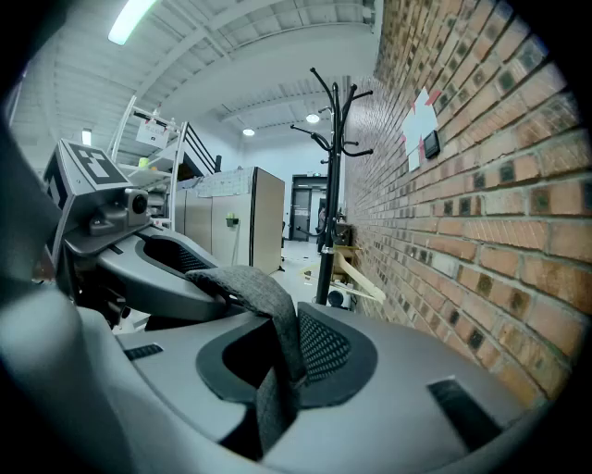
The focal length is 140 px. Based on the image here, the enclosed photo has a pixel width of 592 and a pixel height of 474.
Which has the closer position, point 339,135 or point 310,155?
point 339,135

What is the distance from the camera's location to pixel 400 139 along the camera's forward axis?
0.57 meters

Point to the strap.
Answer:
(267, 305)

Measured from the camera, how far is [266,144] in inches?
204.17

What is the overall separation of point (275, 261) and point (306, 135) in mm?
4977

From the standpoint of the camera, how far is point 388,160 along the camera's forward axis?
0.81m

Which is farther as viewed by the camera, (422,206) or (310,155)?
(310,155)

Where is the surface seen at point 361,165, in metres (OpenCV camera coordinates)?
(0.927, -1.023, 1.750)

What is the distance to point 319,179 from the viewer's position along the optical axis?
16.147ft

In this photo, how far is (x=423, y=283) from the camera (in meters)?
0.40

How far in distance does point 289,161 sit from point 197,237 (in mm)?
4332

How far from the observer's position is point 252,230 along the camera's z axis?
193.1cm

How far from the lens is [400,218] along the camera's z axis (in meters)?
0.65

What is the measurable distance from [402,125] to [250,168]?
1777 mm

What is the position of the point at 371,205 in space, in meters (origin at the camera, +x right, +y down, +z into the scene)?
(0.749, -0.320, 1.269)

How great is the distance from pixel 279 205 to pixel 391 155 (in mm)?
2028

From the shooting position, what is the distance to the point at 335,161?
0.46 meters

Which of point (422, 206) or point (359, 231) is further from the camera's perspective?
point (359, 231)
